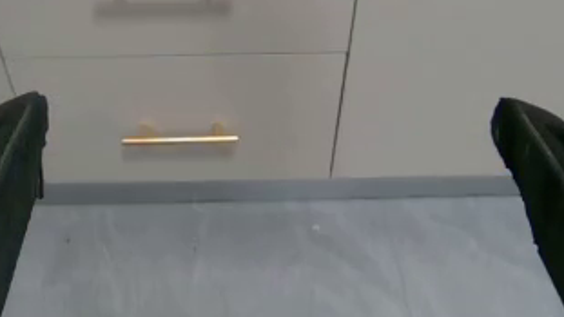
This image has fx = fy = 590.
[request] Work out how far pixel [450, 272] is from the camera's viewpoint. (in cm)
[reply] 90.3 cm
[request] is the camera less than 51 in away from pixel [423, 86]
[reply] Yes
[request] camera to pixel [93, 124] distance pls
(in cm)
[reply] 78.1 cm
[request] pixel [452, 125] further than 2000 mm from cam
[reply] No
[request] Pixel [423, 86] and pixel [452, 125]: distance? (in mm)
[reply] 103 mm
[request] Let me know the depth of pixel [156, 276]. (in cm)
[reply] 87.2 cm
